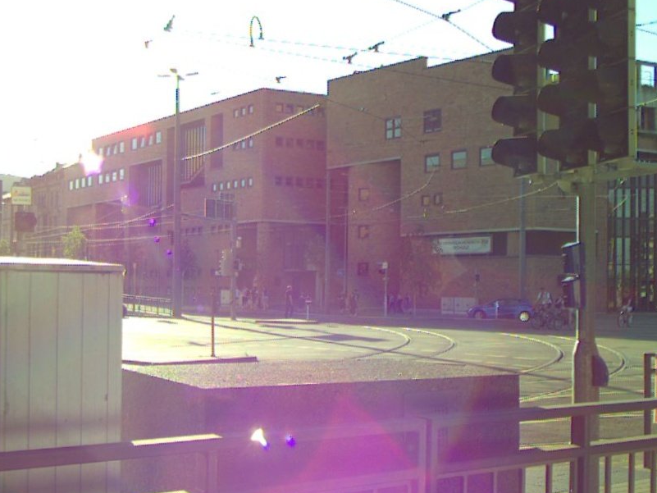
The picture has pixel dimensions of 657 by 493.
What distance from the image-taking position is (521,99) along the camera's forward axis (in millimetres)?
5514

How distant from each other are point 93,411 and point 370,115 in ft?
222

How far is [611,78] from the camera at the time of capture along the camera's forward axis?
4897 millimetres

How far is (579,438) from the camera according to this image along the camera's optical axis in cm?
912

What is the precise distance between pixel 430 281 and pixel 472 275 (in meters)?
4.02

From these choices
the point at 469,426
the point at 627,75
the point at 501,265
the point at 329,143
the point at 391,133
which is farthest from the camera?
the point at 329,143

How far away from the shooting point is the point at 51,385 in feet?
38.8

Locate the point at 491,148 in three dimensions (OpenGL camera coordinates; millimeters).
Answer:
(1051, 616, -5666)

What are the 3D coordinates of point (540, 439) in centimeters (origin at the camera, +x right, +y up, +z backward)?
(216, -194, -886)

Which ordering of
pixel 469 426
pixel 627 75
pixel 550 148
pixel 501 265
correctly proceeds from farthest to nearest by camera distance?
1. pixel 501 265
2. pixel 469 426
3. pixel 550 148
4. pixel 627 75

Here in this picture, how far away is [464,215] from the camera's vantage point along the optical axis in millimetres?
68997

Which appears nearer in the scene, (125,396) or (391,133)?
(125,396)

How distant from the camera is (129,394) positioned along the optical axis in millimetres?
11237

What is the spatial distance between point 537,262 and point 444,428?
192 ft

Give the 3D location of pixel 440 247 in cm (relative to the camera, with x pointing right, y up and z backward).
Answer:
(980, -18, -7555)

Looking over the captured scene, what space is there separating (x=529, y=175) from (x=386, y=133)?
228ft

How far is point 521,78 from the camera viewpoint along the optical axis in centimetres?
555

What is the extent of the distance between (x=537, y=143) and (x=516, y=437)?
14.7ft

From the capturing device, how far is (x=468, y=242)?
68828 millimetres

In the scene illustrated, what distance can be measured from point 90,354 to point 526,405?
404 inches

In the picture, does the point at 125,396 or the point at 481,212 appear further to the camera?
the point at 481,212

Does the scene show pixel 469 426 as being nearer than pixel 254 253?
Yes

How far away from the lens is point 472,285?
2684 inches
